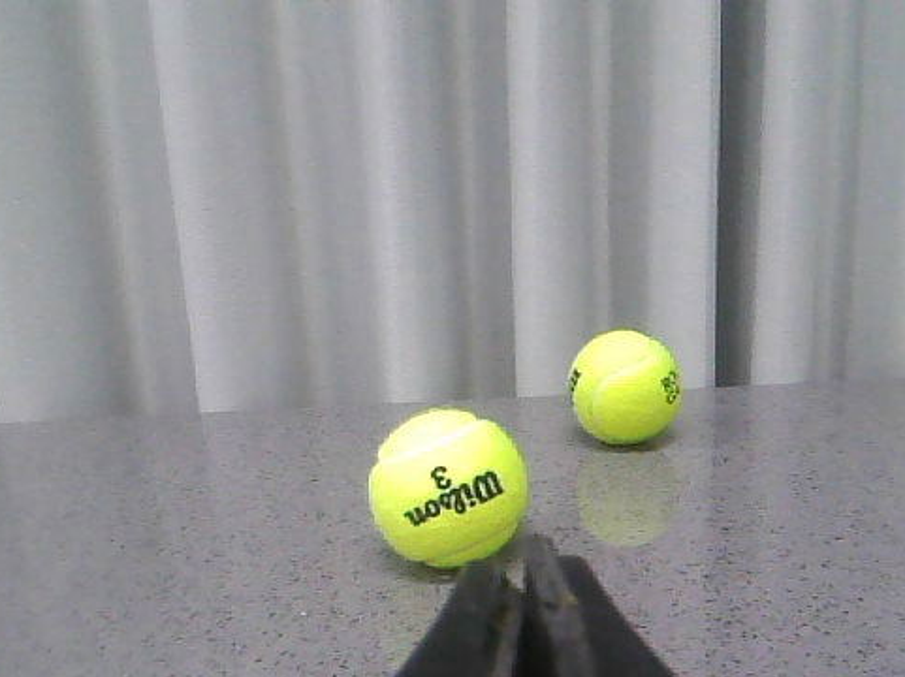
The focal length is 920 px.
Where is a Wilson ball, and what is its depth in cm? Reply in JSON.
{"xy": [446, 486], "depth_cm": 37.2}
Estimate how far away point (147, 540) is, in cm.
44.9
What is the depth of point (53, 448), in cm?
60.6
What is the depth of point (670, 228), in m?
0.661
